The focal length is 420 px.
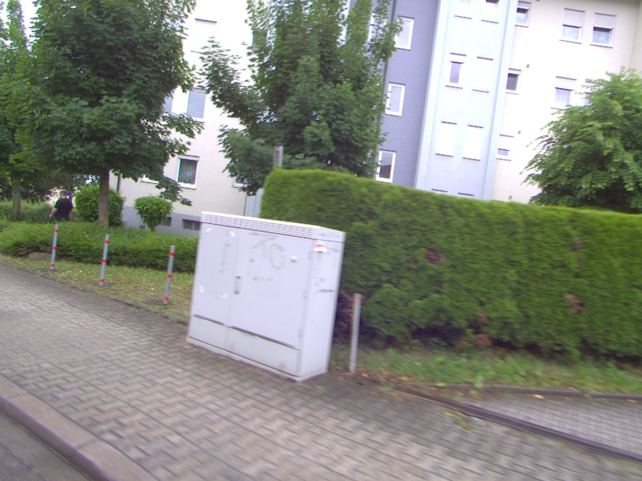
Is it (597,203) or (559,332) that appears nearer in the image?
(559,332)

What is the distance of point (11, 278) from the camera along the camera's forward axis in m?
8.12

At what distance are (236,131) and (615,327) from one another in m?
7.76

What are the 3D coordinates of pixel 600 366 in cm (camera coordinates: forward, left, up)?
(509, -359, -156)

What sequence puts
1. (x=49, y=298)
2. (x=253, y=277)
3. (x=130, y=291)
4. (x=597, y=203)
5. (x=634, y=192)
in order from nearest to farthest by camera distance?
(x=253, y=277)
(x=49, y=298)
(x=130, y=291)
(x=634, y=192)
(x=597, y=203)

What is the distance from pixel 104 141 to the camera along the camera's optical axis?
10.9 m

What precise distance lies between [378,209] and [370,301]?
102 cm

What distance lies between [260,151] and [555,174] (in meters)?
8.30

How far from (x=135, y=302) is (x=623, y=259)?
6.99 metres

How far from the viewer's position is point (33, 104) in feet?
33.7

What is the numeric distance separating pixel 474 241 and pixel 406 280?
2.92ft

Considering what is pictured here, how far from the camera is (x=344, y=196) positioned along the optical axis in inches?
186

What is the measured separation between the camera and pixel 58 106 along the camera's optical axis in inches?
404

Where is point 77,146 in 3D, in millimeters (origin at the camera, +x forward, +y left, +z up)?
(10435, 5684, 2122)

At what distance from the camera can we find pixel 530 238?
4.79 m

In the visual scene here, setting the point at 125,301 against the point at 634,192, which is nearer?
the point at 125,301

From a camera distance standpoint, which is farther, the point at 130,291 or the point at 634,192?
the point at 634,192

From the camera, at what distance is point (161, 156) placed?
527 inches

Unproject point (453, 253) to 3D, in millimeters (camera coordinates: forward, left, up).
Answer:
(4701, -1524, -141)

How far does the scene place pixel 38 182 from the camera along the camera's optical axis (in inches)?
654

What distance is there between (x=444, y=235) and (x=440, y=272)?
42 cm

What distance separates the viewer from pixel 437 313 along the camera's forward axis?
4.76 metres

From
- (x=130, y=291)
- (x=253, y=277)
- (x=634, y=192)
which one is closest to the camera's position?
(x=253, y=277)
